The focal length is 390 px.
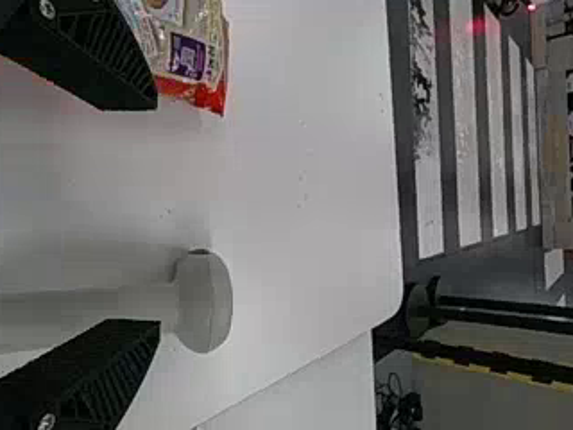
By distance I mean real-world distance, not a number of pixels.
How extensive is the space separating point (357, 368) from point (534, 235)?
5.532 m

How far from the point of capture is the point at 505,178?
401.1 centimetres

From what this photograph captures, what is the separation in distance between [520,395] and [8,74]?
2.321m

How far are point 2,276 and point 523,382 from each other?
2262 millimetres

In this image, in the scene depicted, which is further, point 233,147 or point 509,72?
point 509,72

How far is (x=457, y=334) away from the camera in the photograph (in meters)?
2.323

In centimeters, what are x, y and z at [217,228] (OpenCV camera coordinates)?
(-5.9, 1.2, 33.9)

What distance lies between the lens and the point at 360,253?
0.504 metres

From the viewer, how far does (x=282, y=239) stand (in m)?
0.397

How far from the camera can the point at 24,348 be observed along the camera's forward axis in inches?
8.01

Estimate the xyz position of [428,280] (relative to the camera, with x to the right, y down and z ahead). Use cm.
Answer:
(92.1, 42.3, 247.4)

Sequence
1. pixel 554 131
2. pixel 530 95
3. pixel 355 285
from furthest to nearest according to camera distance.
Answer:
pixel 554 131, pixel 530 95, pixel 355 285

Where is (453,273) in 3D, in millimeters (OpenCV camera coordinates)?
(1237, 430, 2816)

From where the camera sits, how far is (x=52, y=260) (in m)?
0.245

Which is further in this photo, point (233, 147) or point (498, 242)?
point (498, 242)

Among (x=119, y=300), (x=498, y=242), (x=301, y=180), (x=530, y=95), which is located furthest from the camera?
(x=530, y=95)

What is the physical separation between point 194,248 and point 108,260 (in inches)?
2.71

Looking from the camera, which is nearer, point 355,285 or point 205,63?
point 205,63

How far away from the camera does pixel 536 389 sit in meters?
1.830

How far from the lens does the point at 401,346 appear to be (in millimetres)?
1477

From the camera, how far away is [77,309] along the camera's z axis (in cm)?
21.1

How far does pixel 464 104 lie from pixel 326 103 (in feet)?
10.129

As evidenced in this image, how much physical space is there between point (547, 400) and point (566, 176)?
5423 millimetres
